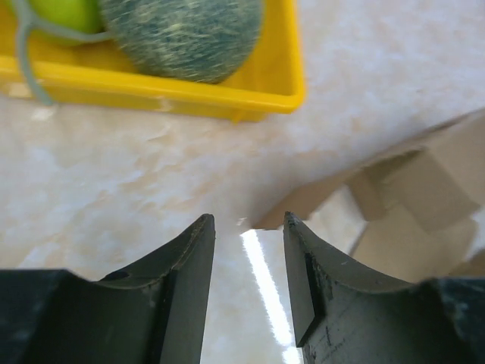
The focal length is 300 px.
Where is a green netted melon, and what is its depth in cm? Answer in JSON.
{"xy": [198, 41], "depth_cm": 18.6}
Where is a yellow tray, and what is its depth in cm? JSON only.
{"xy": [92, 73], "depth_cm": 19.1}
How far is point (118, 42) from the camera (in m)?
0.201
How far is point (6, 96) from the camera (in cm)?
22.6
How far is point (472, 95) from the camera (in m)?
0.438
